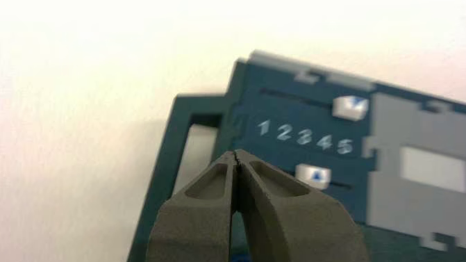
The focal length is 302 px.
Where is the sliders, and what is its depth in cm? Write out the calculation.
Pixel: (349, 108)
Opposite edges: (348, 120), (352, 96)
Span in the image = √((352 − 348)² + (120 − 96)²) = 24 px
True span ≈ 1.8 cm
Distance = focal length × true span / span in the image = 302 × 1.8 / 24 = 22.7 cm
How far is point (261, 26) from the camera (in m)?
0.35
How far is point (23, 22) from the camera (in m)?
0.32
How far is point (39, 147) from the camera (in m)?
0.28
